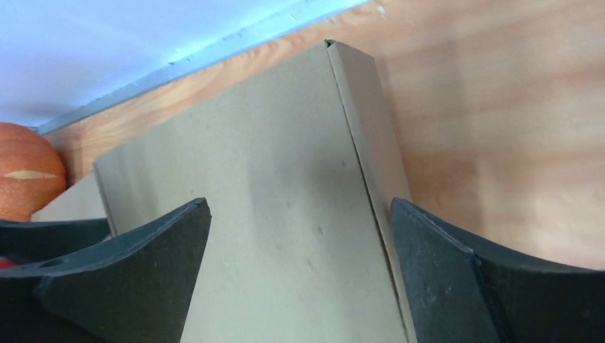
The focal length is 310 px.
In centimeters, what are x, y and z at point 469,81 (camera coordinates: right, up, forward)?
(11.2, 5.8, 20.0)

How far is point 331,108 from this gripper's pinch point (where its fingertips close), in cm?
5.6

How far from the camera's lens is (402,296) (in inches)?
5.88

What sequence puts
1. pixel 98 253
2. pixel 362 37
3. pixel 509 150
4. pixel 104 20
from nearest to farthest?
pixel 98 253 < pixel 509 150 < pixel 362 37 < pixel 104 20

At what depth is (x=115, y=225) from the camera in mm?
281

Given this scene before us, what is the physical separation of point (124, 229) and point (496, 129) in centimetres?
30.3

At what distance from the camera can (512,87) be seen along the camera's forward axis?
18.7 centimetres

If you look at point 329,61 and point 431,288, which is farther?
point 329,61

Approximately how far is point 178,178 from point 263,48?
0.157m

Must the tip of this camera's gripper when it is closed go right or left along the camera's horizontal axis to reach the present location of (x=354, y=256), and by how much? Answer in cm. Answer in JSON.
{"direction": "right", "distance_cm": 3.5}

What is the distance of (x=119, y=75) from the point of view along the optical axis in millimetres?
428

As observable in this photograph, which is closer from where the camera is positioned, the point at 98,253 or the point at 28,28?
the point at 98,253

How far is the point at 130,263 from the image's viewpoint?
8.2cm

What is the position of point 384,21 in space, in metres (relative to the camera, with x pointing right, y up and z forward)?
(0.066, 0.113, 0.234)

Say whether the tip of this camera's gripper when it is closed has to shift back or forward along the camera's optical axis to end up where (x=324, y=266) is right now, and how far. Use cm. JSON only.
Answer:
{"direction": "forward", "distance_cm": 2.0}

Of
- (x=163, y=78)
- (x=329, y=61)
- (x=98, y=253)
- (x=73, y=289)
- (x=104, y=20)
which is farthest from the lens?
(x=163, y=78)

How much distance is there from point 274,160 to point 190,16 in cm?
20.5

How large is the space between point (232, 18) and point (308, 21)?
0.080 m

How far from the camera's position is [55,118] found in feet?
2.029

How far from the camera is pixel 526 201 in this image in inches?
7.14

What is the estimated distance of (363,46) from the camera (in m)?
0.243

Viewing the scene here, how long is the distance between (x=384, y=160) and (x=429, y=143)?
61 mm

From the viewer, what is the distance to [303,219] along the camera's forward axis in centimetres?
17.4

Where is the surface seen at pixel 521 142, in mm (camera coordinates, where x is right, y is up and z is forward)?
(134, 16, 183)

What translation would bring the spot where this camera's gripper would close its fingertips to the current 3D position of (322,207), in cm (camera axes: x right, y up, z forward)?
(1.9, -0.3, 1.8)

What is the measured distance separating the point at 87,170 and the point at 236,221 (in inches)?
18.10

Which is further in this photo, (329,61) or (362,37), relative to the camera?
(362,37)
